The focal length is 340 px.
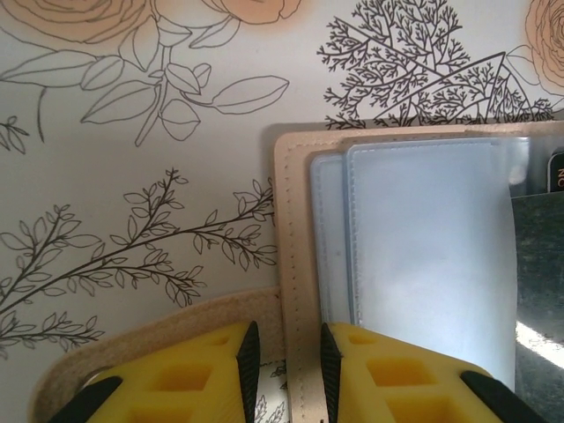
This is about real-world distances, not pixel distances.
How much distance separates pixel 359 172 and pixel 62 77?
0.075m

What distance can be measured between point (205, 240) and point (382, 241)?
0.160 ft

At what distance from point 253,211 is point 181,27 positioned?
1.89 inches

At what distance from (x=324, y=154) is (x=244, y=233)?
0.030m

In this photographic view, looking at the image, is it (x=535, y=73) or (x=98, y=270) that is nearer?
(x=98, y=270)

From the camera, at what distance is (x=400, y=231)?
3.86 inches

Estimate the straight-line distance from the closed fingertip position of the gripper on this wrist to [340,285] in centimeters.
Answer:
2.0

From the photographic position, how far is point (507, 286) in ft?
0.357

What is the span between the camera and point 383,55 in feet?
0.315

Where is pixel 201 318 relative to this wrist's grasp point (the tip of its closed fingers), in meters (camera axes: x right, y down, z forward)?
(-0.024, -0.006, -0.003)

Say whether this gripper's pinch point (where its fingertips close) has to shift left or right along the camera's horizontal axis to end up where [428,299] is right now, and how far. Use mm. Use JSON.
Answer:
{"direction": "right", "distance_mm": 41}

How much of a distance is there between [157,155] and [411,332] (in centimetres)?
8.7

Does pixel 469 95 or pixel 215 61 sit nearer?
pixel 215 61

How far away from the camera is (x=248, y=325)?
8.6cm

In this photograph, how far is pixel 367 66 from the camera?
0.095 metres

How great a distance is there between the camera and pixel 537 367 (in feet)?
0.376

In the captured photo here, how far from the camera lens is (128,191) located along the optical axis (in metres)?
0.083

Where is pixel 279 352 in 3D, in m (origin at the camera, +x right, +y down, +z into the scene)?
(-0.001, 0.040, 0.097)

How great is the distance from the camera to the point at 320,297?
3.76 inches

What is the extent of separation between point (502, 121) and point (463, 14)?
35mm

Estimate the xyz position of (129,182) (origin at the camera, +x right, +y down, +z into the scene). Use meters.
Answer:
(-0.038, -0.007, 0.082)

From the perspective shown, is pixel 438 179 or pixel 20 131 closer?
pixel 20 131

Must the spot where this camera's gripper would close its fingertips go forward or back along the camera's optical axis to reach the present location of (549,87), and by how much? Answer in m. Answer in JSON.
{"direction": "forward", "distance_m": 0.019}

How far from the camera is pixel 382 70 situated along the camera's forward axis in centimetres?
9.6

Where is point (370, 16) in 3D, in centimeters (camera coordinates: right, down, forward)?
(2.4, -5.4, 9.4)
